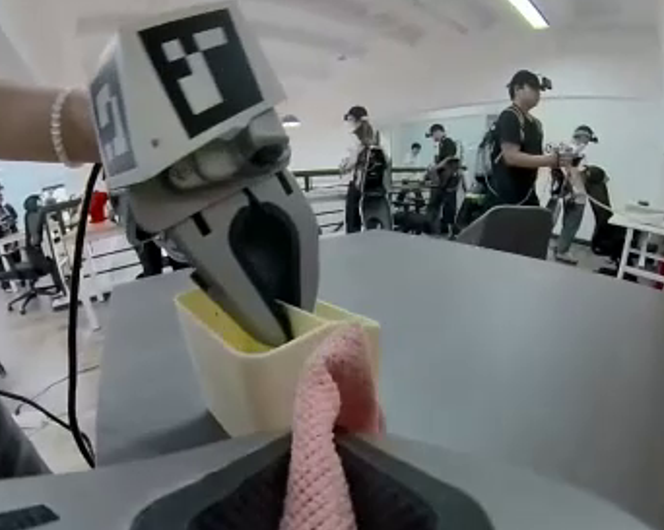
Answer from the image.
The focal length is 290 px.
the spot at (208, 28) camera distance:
4.4 inches
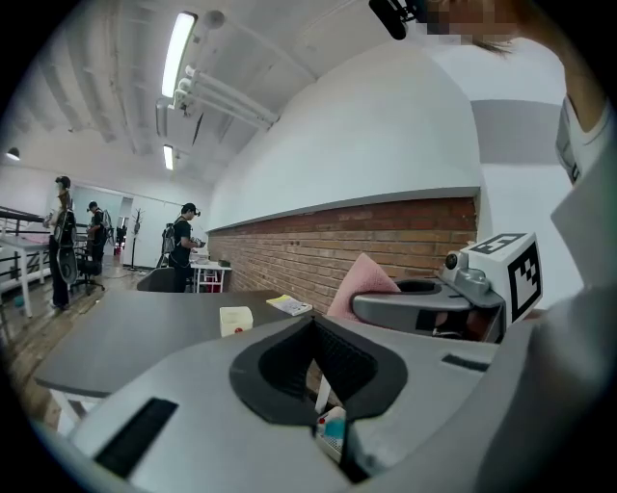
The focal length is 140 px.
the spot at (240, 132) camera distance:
91.9 inches
